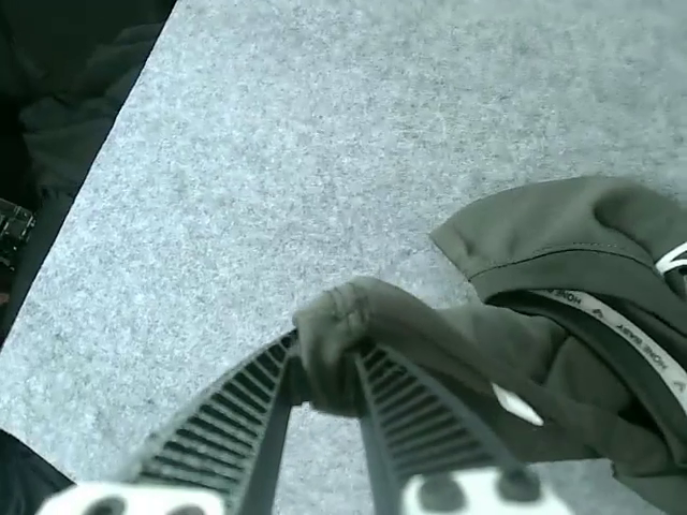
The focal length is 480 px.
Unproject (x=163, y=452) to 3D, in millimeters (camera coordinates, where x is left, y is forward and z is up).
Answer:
(31, 86, -34)

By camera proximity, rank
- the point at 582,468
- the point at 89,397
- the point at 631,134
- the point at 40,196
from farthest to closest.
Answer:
the point at 40,196, the point at 89,397, the point at 631,134, the point at 582,468

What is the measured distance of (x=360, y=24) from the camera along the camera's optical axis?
1.232 feet

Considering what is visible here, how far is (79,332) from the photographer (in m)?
0.383

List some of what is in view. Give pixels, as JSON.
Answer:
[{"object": "olive shirt", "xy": [558, 268]}]

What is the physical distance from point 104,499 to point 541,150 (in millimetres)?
303

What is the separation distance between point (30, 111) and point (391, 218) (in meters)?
0.735

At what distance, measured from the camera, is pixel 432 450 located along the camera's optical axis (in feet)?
0.285

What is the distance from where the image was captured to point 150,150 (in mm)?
409

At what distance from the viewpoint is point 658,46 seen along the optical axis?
30.1cm

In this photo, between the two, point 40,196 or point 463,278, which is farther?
point 40,196

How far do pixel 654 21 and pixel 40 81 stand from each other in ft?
2.579

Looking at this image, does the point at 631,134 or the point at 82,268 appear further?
the point at 82,268

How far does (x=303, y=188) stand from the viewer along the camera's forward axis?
0.354m

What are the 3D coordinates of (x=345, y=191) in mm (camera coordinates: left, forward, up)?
(-3, 342, 47)

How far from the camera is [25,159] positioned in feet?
2.649

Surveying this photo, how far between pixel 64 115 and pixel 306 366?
2.698 feet

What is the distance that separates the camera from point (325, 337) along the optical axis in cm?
12.4
